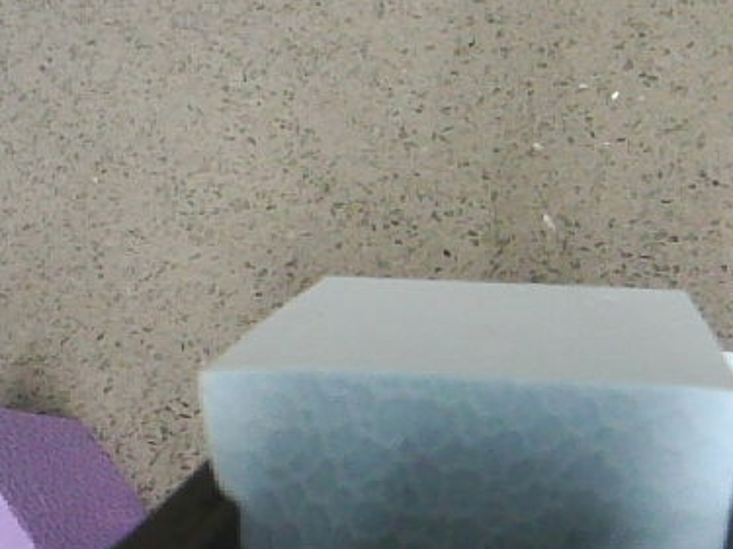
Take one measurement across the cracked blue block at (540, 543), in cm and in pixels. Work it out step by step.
Real size ≈ 5.0 cm
Opposite edges: (243, 543), (724, 543)
Apparent size = 724 − 243 = 481 px
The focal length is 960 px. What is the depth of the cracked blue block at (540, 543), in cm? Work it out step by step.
Depth = focal length × real size / apparent size = 960 × 5.0 / 481 = 10.0 cm
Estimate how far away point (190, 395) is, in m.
0.30
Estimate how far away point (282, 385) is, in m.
0.10
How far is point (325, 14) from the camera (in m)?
0.32
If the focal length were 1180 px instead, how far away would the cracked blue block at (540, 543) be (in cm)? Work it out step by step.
Depth = focal length × real size / apparent size = 1180 × 5.0 / 481 = 12.3 cm
